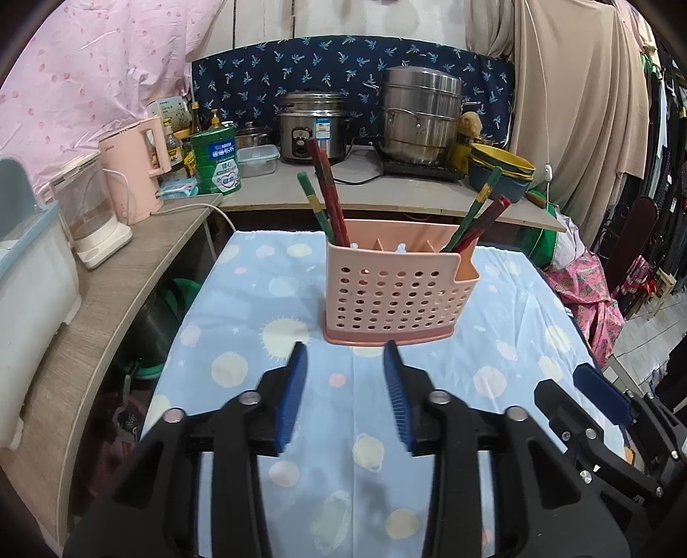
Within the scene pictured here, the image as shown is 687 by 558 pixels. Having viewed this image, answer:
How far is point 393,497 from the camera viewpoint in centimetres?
18.8

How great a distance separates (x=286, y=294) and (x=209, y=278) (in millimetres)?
149

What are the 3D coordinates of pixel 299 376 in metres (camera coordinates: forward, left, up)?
(0.099, 0.018, -0.039)

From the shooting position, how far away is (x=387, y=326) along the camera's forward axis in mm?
318

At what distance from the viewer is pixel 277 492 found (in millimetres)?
187

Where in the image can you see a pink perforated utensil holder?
(393, 295)

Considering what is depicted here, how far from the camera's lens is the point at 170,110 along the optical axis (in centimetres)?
74.3

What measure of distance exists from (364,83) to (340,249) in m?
0.970

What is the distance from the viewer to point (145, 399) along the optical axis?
1.448ft

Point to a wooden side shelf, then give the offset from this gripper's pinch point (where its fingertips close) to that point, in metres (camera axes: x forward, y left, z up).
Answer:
(128, 274), offset (0.221, 0.381, 0.041)

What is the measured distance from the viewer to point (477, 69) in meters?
0.760

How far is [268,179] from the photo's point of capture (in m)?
0.743

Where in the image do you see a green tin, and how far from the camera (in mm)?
(216,162), 579 mm

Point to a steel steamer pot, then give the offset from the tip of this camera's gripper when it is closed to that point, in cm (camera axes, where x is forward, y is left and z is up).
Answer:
(418, 119), offset (52.6, -22.0, 50.3)

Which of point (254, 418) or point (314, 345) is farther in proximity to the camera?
point (314, 345)

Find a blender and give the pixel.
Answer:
(92, 214)

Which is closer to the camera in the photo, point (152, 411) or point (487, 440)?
point (487, 440)

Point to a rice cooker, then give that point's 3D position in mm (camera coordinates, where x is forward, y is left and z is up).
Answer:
(314, 123), at (742, 97, 496)

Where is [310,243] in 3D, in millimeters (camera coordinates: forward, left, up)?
(501, 65, 66)

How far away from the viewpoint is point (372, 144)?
42.59 inches

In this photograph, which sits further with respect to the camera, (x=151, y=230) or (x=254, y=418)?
(x=151, y=230)

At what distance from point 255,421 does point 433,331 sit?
306mm

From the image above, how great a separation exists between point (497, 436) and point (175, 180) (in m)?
0.929
